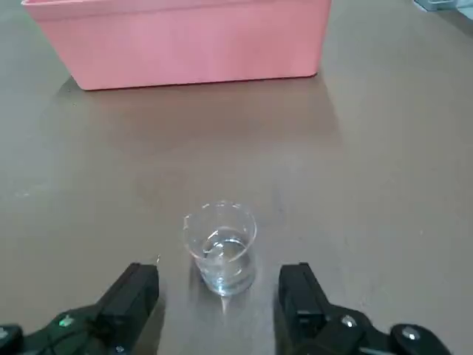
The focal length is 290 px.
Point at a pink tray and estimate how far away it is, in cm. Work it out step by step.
Position in the image: (114, 44)
Edge pixels: (52, 44), (321, 44)
Apparent span = 321 − 52 = 269 px
Real span ≈ 29.8 cm
Depth = focal length × real span ÷ apparent span = 290 × 29.8 ÷ 269 = 32.1 cm
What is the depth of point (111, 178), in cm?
25.2
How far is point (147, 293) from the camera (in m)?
0.121
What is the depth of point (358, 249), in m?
0.186
